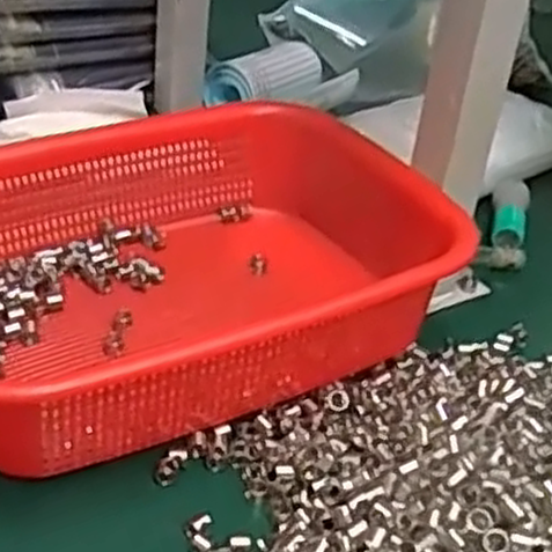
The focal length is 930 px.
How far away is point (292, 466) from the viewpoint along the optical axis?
0.419 metres

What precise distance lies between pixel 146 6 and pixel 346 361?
394 mm

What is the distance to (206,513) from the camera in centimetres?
39.9

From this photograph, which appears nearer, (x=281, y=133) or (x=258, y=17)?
(x=281, y=133)

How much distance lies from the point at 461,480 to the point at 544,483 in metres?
0.034

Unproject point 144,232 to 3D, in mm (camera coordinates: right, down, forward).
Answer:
(-81, -27, 574)

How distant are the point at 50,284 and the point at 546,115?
0.430 meters

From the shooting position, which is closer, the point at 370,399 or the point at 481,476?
the point at 481,476

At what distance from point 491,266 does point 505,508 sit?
267mm

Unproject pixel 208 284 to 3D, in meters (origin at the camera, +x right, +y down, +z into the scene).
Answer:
(-0.039, 0.005, 0.539)

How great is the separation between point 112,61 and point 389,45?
0.246 m

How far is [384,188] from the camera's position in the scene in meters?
0.546

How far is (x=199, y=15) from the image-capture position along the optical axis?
2.406 feet

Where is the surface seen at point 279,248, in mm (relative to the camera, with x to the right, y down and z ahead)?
(2, -17, 567)

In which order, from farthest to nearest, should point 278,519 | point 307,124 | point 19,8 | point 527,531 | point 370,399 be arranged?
point 19,8
point 307,124
point 370,399
point 278,519
point 527,531

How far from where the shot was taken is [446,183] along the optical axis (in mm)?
527

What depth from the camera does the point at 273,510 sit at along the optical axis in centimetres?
40.9

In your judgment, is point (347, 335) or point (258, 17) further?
point (258, 17)

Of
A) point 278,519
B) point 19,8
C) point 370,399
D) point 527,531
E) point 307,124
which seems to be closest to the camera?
point 527,531

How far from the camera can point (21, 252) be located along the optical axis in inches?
21.36

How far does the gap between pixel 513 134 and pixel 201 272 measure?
27.9 cm

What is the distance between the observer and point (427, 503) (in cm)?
38.3

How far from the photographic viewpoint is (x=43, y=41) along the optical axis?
70.8 centimetres
